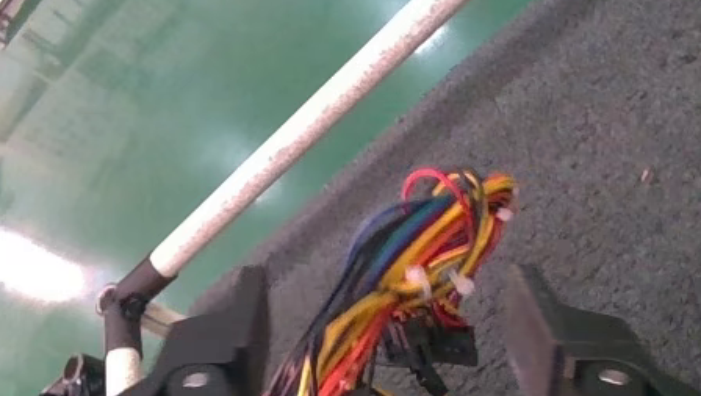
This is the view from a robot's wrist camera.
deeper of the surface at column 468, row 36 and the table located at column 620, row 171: The surface at column 468, row 36
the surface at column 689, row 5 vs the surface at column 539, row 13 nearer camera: The surface at column 689, row 5
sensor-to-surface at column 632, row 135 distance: 42.3 centimetres
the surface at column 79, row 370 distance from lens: 60.3 centimetres
